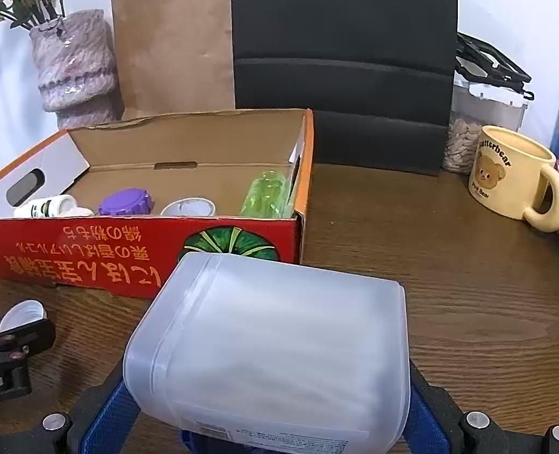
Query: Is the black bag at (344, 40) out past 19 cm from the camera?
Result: Yes
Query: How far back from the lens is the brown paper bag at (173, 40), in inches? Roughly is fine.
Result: 15 in
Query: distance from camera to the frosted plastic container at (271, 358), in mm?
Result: 85 mm
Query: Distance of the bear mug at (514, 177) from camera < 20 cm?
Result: No
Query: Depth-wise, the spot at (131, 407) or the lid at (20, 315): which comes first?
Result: The spot at (131, 407)
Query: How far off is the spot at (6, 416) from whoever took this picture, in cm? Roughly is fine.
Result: 12 cm
